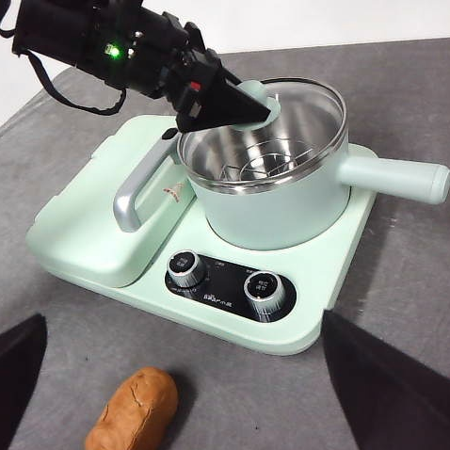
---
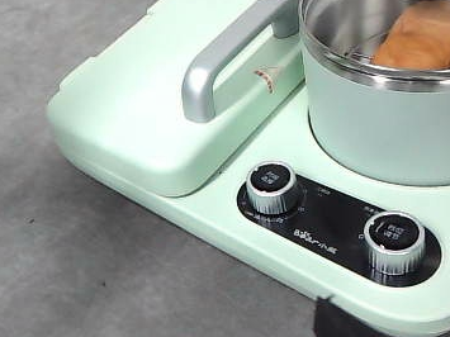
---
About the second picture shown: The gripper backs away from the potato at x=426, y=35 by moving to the left.
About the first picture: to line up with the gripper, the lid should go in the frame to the left.
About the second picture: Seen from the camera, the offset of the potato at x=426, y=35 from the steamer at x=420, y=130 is 6 mm to the right, 57 mm up and 6 mm forward.
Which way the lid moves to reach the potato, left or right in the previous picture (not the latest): left.
